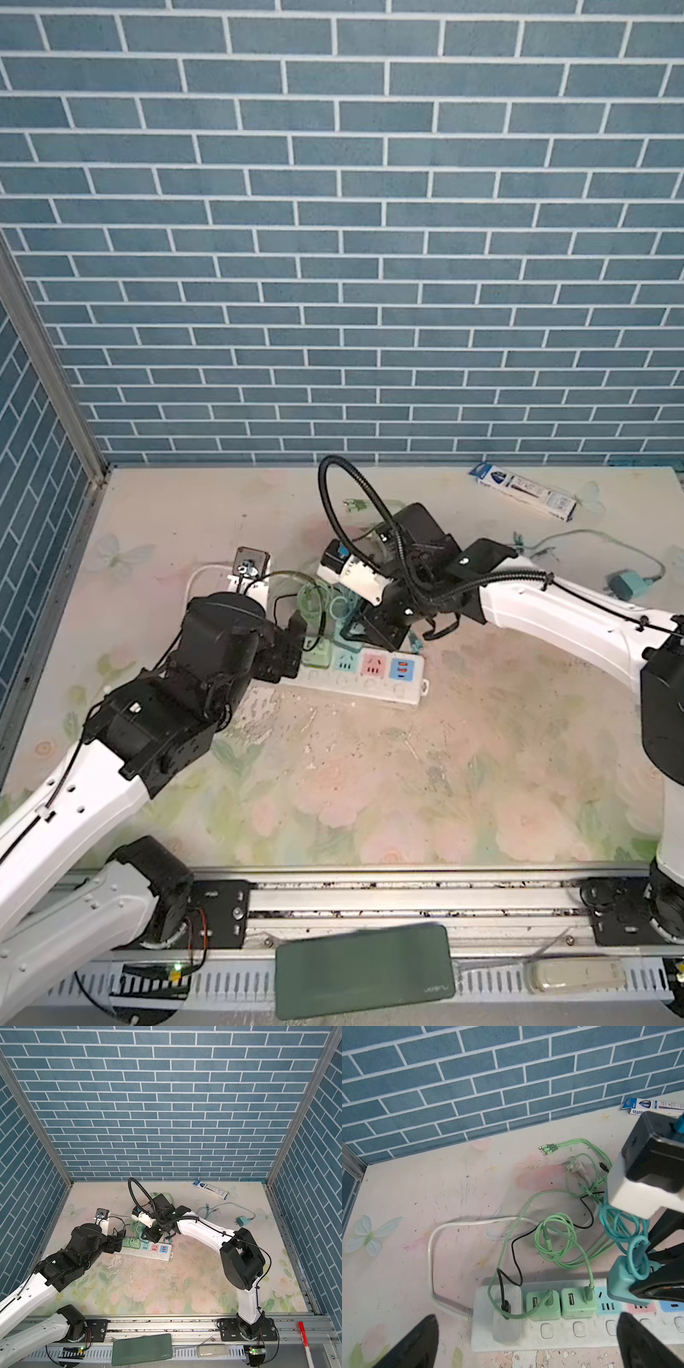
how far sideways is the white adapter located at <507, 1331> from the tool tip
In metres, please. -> 0.018 meters to the left
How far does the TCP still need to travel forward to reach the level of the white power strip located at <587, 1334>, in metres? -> about 0.098 meters
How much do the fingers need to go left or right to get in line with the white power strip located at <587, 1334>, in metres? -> 0.081 meters to the right
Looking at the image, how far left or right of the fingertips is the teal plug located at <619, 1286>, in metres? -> 0.091 meters to the right
